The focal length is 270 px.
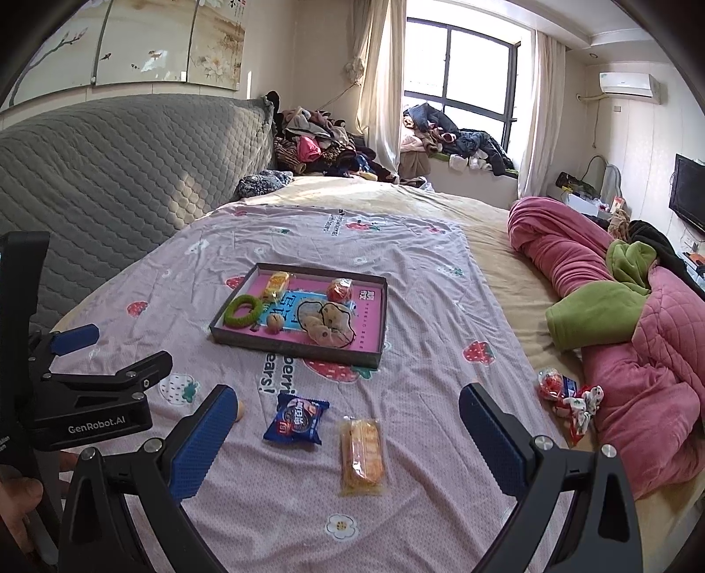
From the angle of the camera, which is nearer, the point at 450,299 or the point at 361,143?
the point at 450,299

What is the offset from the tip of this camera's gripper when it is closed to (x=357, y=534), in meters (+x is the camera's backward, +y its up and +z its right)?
(-0.085, -0.205, 0.007)

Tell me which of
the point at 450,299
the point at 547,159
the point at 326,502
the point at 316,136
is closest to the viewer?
the point at 326,502

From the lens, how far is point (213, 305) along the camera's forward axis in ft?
1.711

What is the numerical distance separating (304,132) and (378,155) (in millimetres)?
803

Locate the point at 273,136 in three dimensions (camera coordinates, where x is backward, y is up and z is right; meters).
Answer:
(-1.601, 1.227, -0.544)

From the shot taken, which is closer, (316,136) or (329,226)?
(329,226)

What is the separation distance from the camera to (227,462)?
0.879 ft

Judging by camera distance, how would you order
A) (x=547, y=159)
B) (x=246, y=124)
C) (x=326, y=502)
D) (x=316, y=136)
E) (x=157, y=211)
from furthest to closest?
(x=547, y=159), (x=316, y=136), (x=246, y=124), (x=157, y=211), (x=326, y=502)

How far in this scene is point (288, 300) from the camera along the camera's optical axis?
1.802 ft

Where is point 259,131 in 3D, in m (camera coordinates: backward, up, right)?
(-1.383, 1.127, -0.573)

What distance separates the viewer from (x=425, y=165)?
8.026 ft

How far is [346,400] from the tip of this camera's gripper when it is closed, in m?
0.257

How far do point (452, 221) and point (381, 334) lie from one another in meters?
0.856

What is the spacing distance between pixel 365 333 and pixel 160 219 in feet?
2.815

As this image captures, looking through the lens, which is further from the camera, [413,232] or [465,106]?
[465,106]

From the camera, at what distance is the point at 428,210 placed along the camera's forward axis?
1210 millimetres

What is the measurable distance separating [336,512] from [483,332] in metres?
0.434

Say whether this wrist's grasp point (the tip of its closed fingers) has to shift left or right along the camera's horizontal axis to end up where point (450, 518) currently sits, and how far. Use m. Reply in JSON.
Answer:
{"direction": "right", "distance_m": 0.113}

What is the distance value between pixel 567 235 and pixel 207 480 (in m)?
1.082

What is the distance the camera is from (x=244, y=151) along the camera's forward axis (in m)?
1.260

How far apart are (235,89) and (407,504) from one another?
7.237 ft

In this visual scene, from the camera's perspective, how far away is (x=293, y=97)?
6.897ft

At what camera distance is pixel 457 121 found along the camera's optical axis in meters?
2.603

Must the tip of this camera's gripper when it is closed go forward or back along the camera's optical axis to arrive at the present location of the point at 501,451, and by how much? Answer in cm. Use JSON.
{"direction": "back", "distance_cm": 5.5}

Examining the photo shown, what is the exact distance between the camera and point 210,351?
1.392 ft

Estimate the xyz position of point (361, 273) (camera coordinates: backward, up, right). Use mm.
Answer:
(-631, 81, 27)
